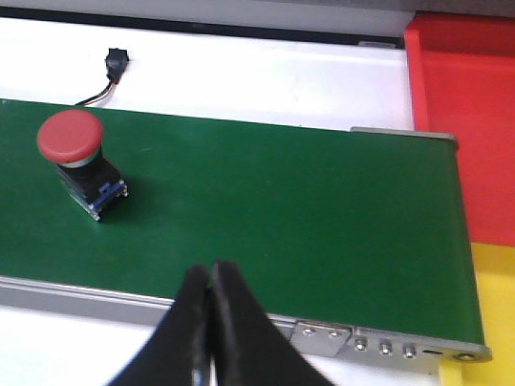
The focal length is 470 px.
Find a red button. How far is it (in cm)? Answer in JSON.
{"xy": [69, 138], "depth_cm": 26.0}
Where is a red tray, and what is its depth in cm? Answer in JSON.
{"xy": [461, 56], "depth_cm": 48.9}
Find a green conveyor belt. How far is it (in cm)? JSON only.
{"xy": [340, 225], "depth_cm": 31.9}
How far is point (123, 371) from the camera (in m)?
0.071
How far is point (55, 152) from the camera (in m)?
0.256
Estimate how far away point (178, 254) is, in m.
0.312
